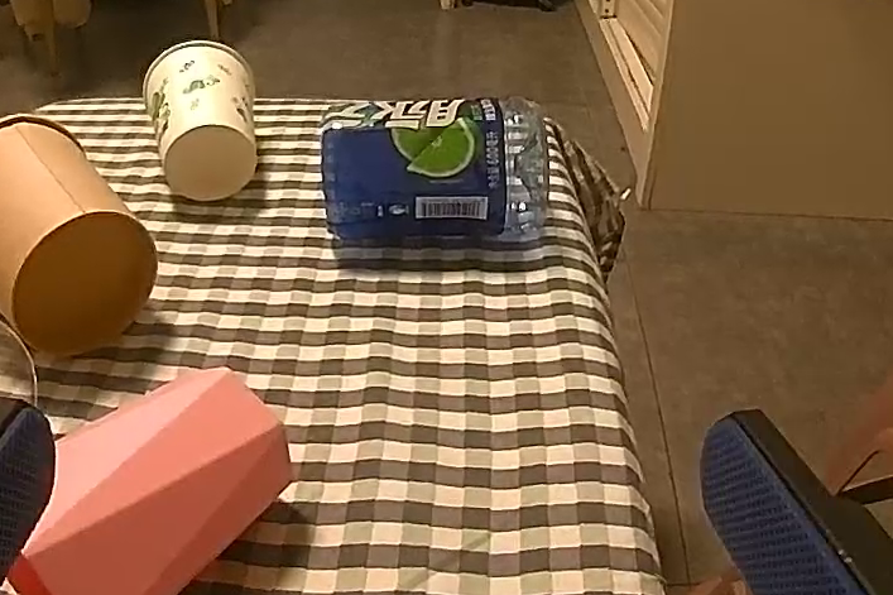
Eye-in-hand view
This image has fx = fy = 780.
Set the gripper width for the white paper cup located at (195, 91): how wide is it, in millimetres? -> approximately 59 millimetres
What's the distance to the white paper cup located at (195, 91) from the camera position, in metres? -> approximately 0.440 metres
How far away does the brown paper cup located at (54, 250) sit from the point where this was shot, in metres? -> approximately 0.299 metres
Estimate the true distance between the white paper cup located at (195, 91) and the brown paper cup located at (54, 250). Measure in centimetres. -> approximately 16.4 centimetres
